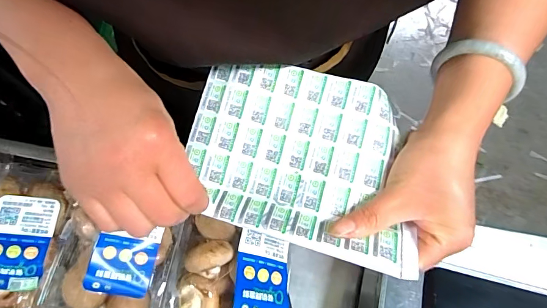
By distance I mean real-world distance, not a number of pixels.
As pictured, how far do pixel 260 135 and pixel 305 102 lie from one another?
47mm

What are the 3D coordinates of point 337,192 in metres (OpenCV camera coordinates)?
(0.049, 0.030, 0.291)

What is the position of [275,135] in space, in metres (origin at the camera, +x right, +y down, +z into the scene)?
(0.001, -0.015, 0.306)

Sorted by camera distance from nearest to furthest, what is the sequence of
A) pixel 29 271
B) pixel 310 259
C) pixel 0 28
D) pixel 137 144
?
pixel 137 144
pixel 0 28
pixel 29 271
pixel 310 259

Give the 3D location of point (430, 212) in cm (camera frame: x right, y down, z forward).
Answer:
(11.1, 4.1, 26.7)

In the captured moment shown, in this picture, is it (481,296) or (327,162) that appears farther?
(481,296)

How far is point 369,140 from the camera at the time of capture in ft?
0.974

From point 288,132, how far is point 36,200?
0.291 m

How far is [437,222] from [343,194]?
68mm

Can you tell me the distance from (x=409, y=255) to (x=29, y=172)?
47.9 cm

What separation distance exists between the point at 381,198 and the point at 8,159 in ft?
1.594

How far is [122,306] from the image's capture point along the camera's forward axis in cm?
37.7

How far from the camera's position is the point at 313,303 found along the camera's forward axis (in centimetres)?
47.0

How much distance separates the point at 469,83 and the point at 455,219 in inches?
4.15

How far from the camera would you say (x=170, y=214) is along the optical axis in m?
0.241

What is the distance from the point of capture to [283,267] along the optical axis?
1.274 feet

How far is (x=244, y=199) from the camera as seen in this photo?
0.299m

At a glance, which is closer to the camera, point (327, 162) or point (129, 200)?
point (129, 200)

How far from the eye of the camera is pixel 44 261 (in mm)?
387

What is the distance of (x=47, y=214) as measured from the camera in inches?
15.76

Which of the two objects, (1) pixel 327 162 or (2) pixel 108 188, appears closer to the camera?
(2) pixel 108 188

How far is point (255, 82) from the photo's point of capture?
31.1cm

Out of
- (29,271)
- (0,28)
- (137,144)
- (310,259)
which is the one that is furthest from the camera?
(310,259)
